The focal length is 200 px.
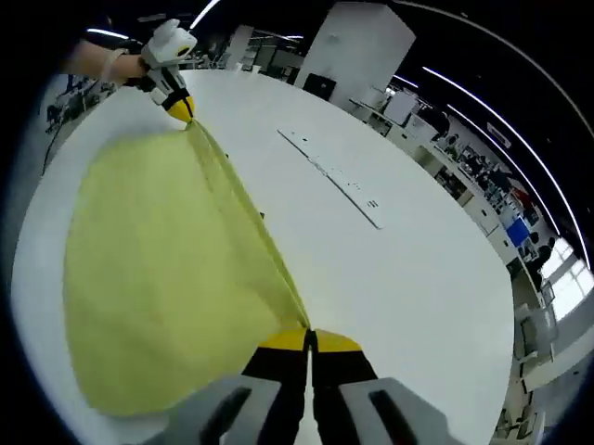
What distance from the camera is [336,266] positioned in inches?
7.48

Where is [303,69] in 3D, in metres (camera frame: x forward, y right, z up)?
(2.151, -0.050, 2.510)

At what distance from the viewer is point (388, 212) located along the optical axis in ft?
0.979

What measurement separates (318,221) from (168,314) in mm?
180

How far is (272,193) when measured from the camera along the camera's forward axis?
22.9 centimetres

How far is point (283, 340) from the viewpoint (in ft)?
0.309

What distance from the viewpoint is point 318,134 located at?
1.412 feet

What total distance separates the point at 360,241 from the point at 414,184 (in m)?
0.353

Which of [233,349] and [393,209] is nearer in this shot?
[233,349]

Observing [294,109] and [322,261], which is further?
[294,109]

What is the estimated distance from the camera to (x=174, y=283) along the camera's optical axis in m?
0.121

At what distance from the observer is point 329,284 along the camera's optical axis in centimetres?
17.4

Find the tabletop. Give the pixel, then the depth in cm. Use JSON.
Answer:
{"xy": [408, 278], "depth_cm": 21.5}

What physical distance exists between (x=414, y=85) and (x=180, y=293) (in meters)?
6.062

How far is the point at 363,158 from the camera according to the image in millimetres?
425

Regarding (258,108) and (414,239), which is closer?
(414,239)

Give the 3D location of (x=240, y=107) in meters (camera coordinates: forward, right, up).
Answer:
(0.426, -0.181, 0.353)

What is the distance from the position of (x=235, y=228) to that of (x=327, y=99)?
265.4cm
